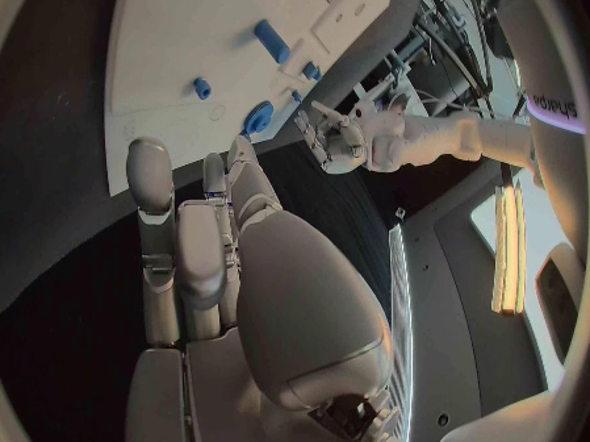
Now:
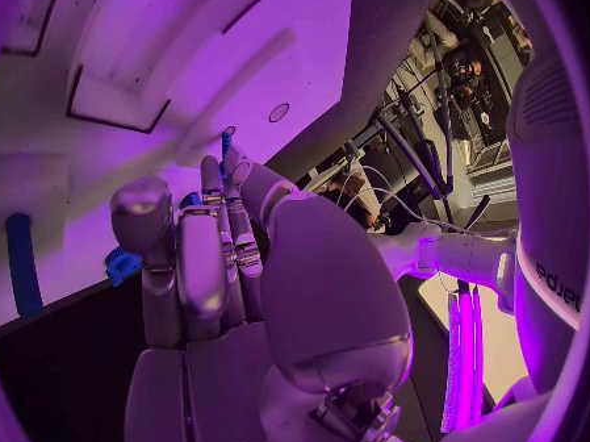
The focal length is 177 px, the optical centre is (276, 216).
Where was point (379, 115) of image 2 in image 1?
[419, 21]
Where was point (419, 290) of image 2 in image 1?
[471, 215]
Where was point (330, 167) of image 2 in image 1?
[377, 85]
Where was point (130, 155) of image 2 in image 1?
[302, 19]
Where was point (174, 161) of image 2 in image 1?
[312, 31]
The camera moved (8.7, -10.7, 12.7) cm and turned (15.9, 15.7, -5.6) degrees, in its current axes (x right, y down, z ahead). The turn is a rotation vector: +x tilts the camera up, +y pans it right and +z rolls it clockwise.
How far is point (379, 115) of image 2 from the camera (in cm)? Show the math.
Match in image 1: (419, 21)
Lens distortion: too large to triangulate
Estimated depth ≈ 48.2 cm
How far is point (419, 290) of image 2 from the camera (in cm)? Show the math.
Match in image 1: (471, 215)
Lens distortion: too large to triangulate
Estimated depth ≈ 184.7 cm
